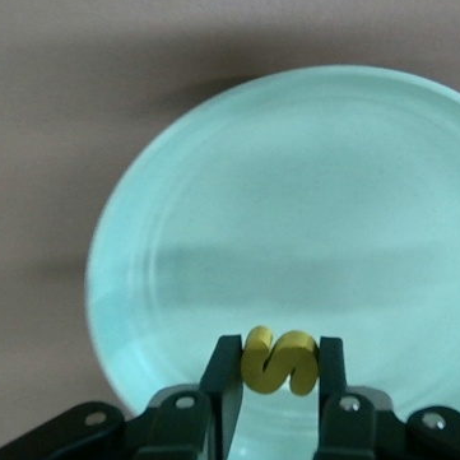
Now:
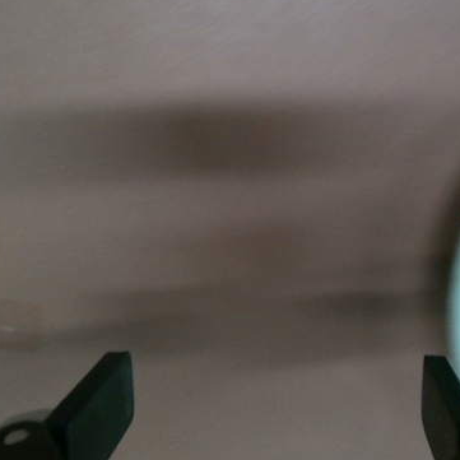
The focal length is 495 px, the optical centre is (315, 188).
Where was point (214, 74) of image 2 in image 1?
out of view
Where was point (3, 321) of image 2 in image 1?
out of view
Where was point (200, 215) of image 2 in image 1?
out of view
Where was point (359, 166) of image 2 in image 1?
[6, 193]
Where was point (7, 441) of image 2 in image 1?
on the gripper
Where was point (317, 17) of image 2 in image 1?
out of view
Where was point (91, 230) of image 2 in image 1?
out of view
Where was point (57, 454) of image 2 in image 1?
on the gripper
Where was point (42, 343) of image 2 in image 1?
out of view
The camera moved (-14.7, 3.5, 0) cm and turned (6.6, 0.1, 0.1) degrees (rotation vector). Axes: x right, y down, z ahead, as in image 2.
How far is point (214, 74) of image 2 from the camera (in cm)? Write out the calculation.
In image 1: out of view, so can't triangulate
Depth ≈ 18.8 cm
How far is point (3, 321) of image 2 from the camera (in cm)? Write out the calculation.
In image 1: out of view, so can't triangulate
Depth ≈ 20.2 cm
